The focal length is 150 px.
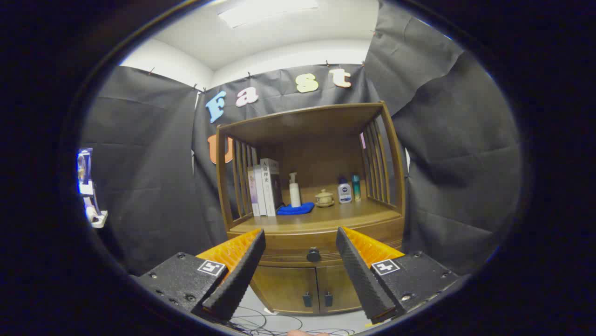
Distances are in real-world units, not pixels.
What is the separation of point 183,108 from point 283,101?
0.929m

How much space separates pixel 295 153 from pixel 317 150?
0.126 m

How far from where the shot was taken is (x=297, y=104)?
3.547 ft

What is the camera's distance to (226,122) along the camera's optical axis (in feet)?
3.661

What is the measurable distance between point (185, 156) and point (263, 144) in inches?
31.26

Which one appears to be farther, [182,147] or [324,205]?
[182,147]

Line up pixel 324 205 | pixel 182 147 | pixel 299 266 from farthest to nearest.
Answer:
pixel 182 147 → pixel 324 205 → pixel 299 266

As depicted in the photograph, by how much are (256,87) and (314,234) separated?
1.339 meters

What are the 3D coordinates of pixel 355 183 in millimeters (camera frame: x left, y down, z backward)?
(-279, 81, -758)

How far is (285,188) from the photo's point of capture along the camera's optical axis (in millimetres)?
828

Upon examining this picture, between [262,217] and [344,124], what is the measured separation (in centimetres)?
59.6

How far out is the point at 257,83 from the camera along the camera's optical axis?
110.2 cm

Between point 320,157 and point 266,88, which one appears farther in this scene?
point 266,88

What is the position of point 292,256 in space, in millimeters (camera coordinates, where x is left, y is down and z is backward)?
(31, 304, -386)

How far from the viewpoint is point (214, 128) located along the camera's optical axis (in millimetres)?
1121

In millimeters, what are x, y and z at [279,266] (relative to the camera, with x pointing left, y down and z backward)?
(75, 358, -383)

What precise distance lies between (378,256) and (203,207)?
4.659 feet

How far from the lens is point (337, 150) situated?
82.8 cm

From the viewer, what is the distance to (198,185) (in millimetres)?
1085

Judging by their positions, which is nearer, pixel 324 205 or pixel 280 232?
pixel 280 232

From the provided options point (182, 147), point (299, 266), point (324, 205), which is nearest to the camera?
point (299, 266)

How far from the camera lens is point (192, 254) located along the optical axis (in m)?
0.780

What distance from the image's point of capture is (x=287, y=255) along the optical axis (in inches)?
15.27
